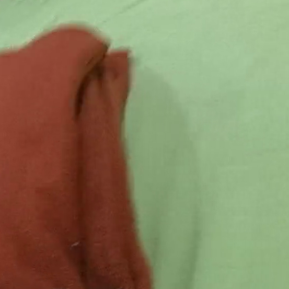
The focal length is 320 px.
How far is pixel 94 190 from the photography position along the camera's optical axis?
13.9 centimetres

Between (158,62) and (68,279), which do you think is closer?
(68,279)

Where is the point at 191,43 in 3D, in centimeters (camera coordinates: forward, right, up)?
(21.4, 3.3, 7.0)

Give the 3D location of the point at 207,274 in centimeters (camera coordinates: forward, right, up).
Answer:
(11.9, 2.6, -5.0)

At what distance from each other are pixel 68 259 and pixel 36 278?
18mm

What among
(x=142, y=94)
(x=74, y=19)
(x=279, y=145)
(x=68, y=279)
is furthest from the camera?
(x=74, y=19)

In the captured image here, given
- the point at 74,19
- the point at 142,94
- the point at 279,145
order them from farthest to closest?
the point at 74,19
the point at 142,94
the point at 279,145

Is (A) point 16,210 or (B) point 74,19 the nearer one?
(A) point 16,210

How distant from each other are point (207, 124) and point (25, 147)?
9.3 centimetres

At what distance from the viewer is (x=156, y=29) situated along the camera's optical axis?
0.241 meters

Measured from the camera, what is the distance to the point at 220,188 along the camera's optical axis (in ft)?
0.471

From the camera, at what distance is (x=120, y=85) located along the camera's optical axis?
203 mm

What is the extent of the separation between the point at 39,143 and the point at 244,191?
0.095 metres

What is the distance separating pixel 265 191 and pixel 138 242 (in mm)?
61

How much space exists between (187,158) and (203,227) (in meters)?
0.039

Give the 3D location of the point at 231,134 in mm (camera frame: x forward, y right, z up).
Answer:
(160, 44, 6)

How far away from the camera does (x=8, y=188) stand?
0.447 feet

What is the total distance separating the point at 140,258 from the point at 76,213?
33 millimetres

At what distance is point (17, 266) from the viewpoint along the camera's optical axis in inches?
4.86

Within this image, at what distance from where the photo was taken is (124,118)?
0.192 metres

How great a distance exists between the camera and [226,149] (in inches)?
6.13

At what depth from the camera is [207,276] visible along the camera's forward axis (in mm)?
119
